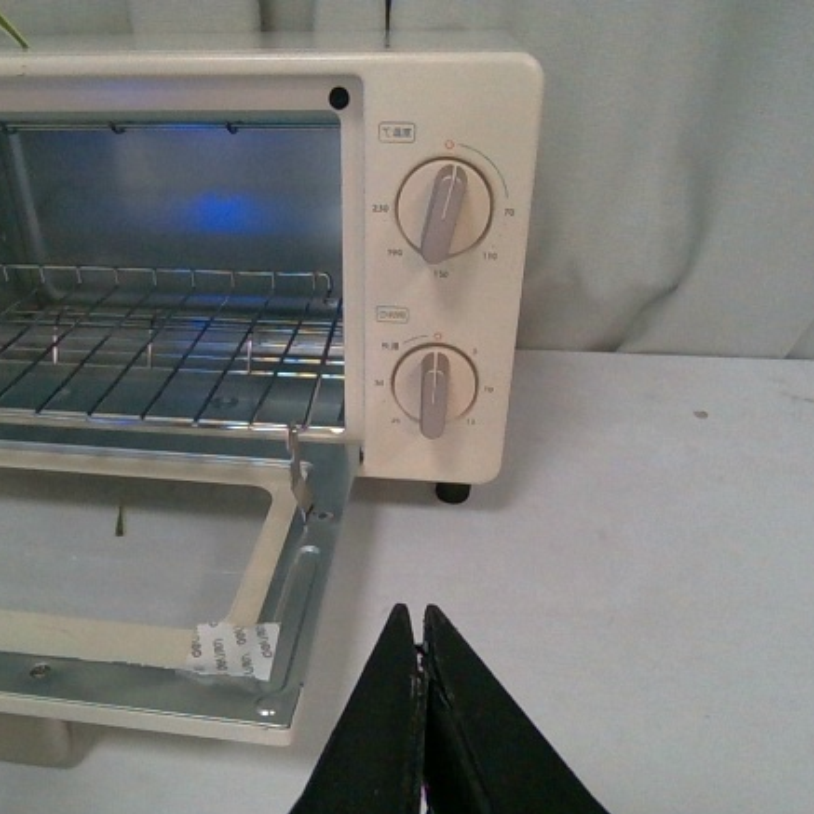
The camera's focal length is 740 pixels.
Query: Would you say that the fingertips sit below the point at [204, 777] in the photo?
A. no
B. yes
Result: A. no
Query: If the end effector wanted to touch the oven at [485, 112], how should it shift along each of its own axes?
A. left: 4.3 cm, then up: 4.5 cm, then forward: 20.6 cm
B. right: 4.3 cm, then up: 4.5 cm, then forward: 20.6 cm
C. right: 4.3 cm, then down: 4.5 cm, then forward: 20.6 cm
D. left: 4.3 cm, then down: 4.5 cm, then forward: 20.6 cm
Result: B. right: 4.3 cm, then up: 4.5 cm, then forward: 20.6 cm
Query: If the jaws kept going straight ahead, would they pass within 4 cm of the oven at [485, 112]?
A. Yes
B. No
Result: B. No
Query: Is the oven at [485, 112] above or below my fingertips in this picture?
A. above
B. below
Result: A. above
